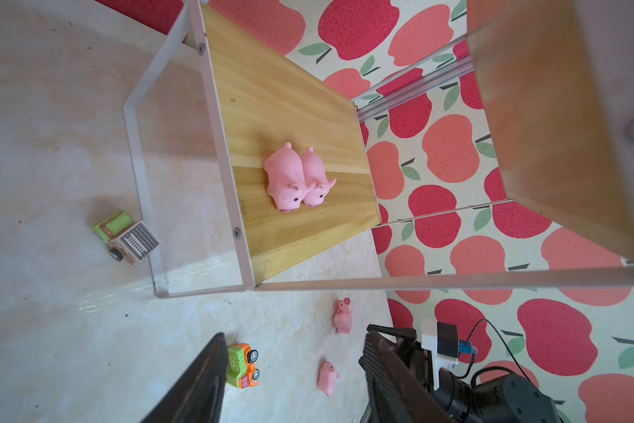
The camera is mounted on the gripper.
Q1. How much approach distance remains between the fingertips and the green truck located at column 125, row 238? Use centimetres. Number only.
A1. 12.1

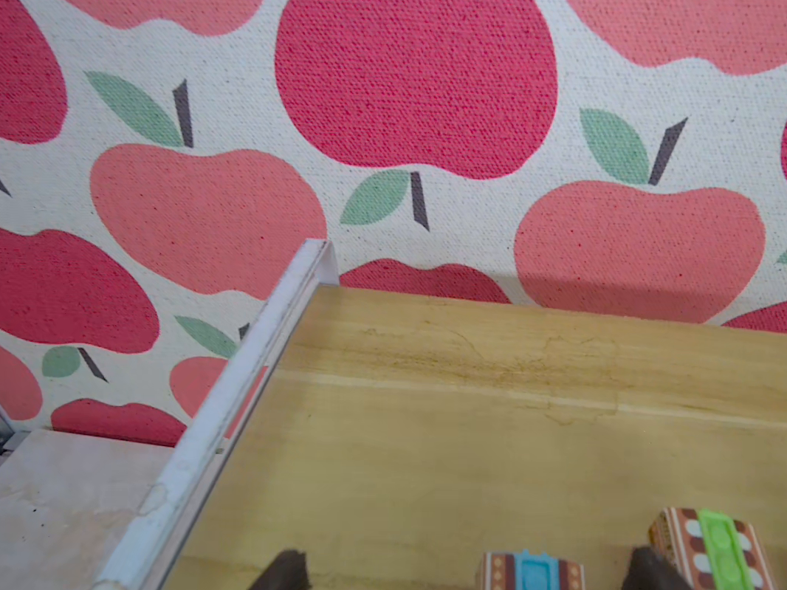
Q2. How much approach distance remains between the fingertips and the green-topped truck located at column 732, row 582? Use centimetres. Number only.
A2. 1.3

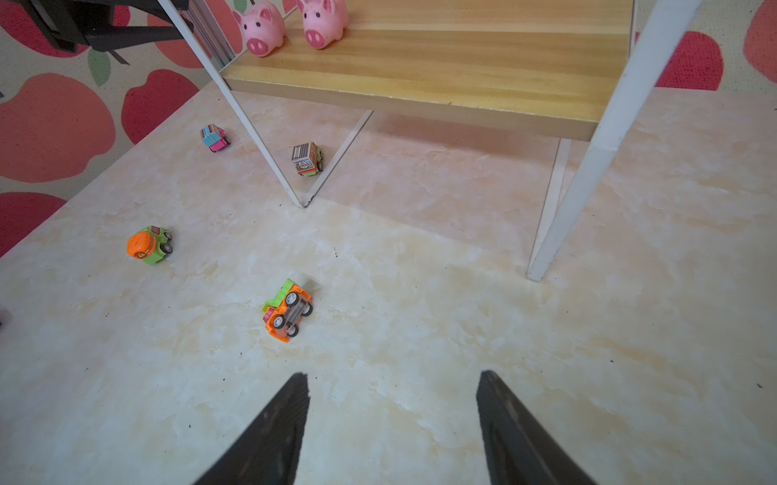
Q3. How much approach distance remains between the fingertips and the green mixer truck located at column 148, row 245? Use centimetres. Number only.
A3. 23.1

